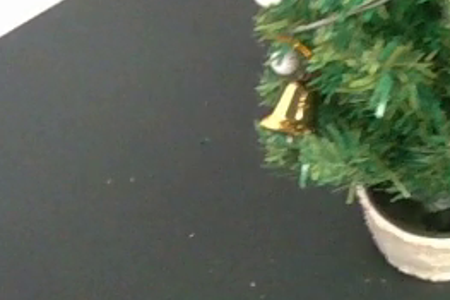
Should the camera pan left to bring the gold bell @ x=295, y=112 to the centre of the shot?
no
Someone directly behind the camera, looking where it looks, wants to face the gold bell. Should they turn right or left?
right
